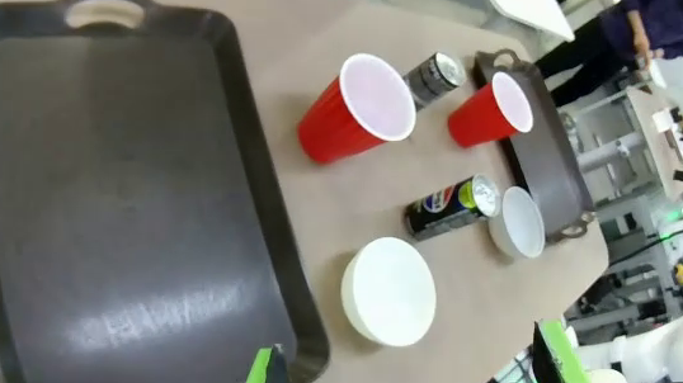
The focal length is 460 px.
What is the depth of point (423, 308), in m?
0.47
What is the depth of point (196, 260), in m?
0.37
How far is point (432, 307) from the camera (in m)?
0.48
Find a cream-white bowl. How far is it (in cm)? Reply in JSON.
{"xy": [389, 292], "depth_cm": 45.7}
